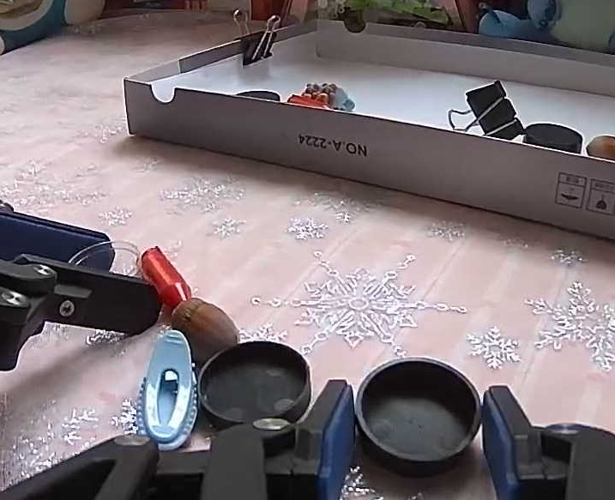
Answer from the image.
Taking depth into account, the light blue clip at 168,388 and the black round cap at 419,416 are 0.072m apart.
In this image, the depth of the light blue clip at 168,388 is roughly 0.179m.
The black round cap at 419,416 sits 0.153m from the camera.
In this image, the depth of the spot at pixel 182,345 is roughly 0.188m.
Of the spot at pixel 490,66 and the spot at pixel 169,198, the one sitting further away is the spot at pixel 490,66.
The actual distance between the spot at pixel 515,360 and the spot at pixel 490,66 is close to 0.330m.
As far as I can tell, the spot at pixel 515,360 is 0.195m from the camera.
